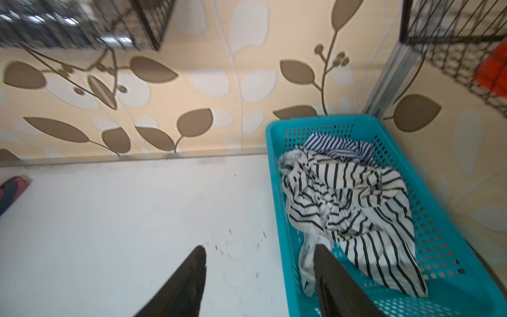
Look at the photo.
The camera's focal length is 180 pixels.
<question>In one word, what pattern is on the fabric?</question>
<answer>Striped</answer>
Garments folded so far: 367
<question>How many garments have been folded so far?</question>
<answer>367 garments</answer>
<question>In this picture, the blue basket @ (323,129) is left of the gripper or right?</question>
<answer>Measured against the claw, the blue basket @ (323,129) lies right.</answer>
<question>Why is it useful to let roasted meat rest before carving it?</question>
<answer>Resting helps the meat hold on to its juices, so less runs out when it is cut.</answer>
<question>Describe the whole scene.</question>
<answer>A teal plastic basket holding striped fabric sits on the right of a white surface, against a wall decorated with leaves. Dark wire racks or baskets hang above on both sides. Two dark gripper fingers reach in from the bottom edge.</answer>
<question>How far past the fingertips, in the pointing direction, is the blue basket @ (323,129)? A rough figure will do.</question>
<answer>The remaining forward travel before the fingers are even with the blue basket @ (323,129) is 349mm.</answer>
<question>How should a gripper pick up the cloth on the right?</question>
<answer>Pinch a raised fold and lift slowly so the fabric doesn't snag on the sides around it.</answer>
